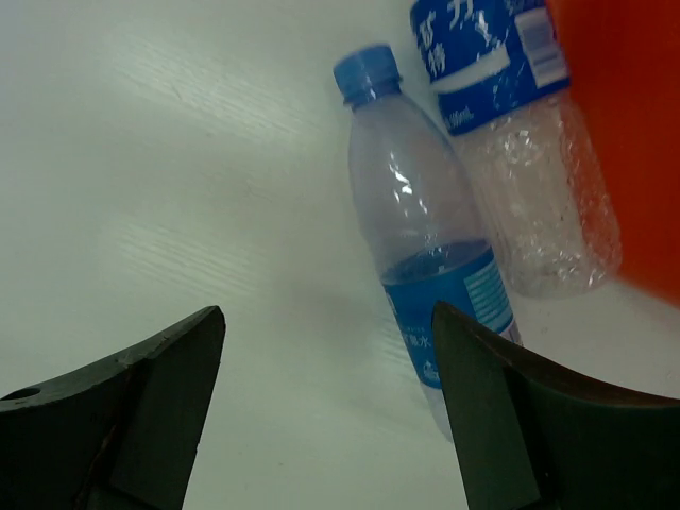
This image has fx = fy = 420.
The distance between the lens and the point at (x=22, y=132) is 255 mm.
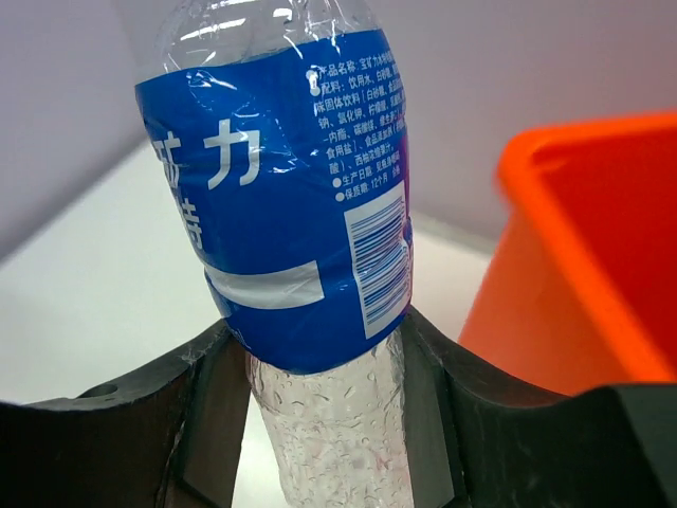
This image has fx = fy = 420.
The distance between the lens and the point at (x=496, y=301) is 359 mm.
